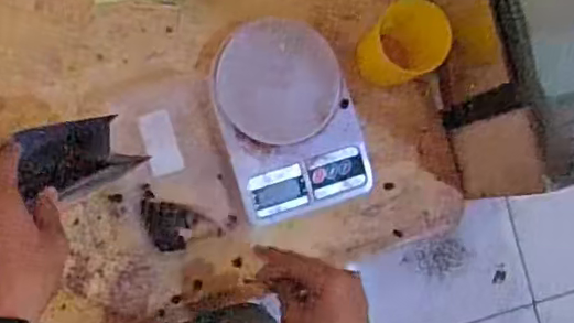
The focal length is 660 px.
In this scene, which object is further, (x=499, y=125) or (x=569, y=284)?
(x=569, y=284)

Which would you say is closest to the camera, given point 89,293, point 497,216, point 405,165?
point 89,293

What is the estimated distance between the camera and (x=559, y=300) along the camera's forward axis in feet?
5.010

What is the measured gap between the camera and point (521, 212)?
150.5 centimetres

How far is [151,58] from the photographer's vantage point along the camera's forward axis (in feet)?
2.234

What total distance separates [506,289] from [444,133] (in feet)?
3.014

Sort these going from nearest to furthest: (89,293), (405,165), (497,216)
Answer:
(89,293), (405,165), (497,216)

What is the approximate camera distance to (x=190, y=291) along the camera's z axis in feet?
2.193

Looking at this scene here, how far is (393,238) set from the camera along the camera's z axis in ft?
2.353

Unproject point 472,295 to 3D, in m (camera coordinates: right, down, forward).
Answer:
(0.426, 0.312, 1.553)

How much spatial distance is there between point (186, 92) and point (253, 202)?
133 millimetres

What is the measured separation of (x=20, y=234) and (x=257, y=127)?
0.290 m

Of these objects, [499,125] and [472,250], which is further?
[472,250]

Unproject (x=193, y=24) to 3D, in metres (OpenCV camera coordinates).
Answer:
(-0.100, -0.145, 0.706)

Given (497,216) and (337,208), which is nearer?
(337,208)

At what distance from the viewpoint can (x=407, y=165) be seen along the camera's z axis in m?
0.727

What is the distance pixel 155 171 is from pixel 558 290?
3.844ft

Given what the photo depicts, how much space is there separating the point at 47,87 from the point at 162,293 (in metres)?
0.240

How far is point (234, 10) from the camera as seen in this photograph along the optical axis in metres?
0.724

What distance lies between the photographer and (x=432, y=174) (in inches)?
28.92

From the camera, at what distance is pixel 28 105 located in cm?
65.2

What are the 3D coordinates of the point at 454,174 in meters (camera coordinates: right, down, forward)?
(0.181, 0.015, 0.735)

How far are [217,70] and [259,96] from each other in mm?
50
